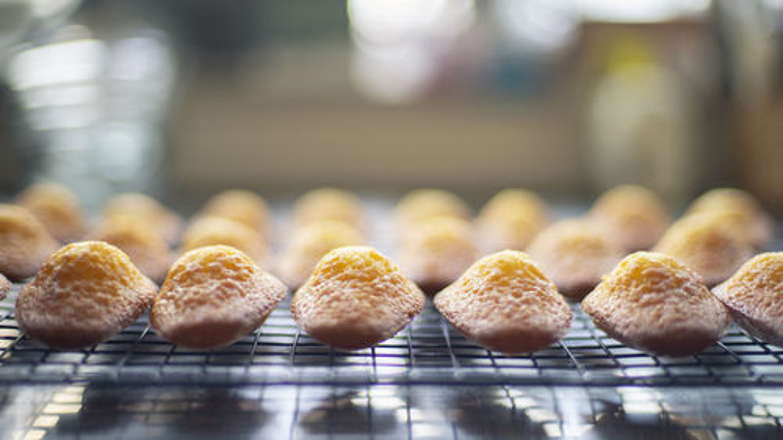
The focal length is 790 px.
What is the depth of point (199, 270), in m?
0.281
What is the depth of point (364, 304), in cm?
27.3
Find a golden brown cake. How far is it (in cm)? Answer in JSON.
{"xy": [656, 306], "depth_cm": 27.0}
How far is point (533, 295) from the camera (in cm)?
27.9
